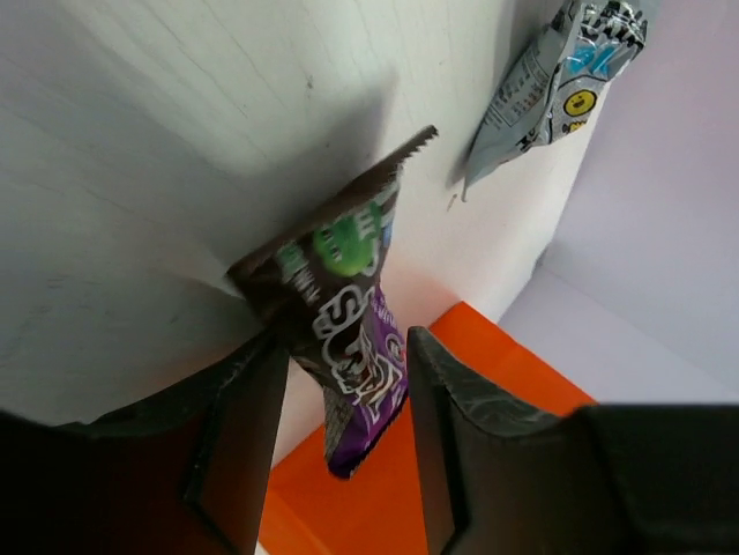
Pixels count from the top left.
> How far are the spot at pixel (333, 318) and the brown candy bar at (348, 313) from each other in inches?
0.2
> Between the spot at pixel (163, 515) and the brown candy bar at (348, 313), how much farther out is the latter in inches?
2.0
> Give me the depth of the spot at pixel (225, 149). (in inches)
3.5
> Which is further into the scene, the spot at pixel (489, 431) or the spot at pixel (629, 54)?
spot at pixel (629, 54)
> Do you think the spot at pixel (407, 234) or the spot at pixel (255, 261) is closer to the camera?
spot at pixel (255, 261)
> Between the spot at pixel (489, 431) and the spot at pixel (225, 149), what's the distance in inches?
2.8
